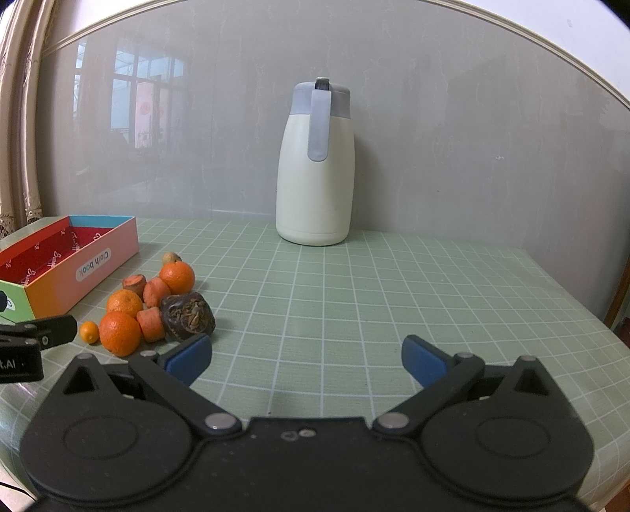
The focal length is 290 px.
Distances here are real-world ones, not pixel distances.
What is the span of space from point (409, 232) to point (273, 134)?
0.349 meters

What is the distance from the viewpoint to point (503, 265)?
18.83 inches

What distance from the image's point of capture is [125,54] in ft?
1.530

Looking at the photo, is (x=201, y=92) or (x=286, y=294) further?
(x=201, y=92)

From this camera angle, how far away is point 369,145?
0.536 m

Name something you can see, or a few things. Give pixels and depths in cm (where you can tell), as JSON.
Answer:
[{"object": "white thermos jug", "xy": [315, 166]}, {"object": "dark wrinkled fruit", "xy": [188, 315], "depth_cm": 23.6}, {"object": "open cardboard box", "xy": [95, 268], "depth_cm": 31.1}, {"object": "tiny kumquat", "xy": [89, 331], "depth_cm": 21.8}]

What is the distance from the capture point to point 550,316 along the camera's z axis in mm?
314

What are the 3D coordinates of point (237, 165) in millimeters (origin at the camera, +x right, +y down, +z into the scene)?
(-147, -215, 572)

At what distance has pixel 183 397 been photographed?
0.064 m

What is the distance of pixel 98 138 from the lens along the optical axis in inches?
21.95

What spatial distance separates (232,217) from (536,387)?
0.617 meters

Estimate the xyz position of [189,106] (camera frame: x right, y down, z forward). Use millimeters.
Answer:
(-255, -349, 525)

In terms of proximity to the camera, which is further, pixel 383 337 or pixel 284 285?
pixel 284 285

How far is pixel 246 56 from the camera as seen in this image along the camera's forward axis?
0.477 metres

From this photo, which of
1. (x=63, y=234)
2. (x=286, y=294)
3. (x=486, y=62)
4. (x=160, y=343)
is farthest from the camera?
(x=486, y=62)

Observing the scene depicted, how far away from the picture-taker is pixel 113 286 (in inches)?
12.71

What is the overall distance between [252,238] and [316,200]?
0.442ft

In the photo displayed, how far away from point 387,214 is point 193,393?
0.575 meters
